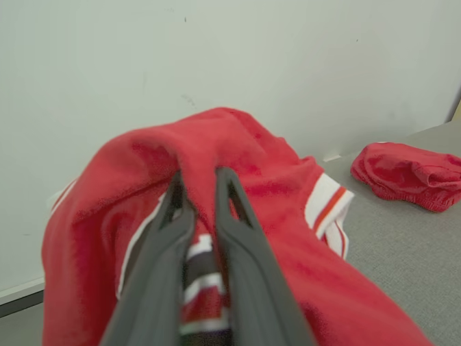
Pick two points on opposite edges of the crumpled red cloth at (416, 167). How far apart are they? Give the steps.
Real span ≈ 8.9 cm
Edge pixels: (408, 201), (421, 148)
Span in the image = √((421 - 408)² + (201 - 148)²) = 55 px
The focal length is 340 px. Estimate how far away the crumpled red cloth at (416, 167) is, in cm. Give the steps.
Depth = focal length × real span / span in the image = 340 × 8.9 / 55 = 55.0 cm
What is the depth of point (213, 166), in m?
0.110
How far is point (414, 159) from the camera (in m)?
0.523
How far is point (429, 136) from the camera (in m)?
0.822
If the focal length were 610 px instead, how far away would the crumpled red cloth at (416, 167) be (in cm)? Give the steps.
Depth = focal length × real span / span in the image = 610 × 8.9 / 55 = 98.7 cm
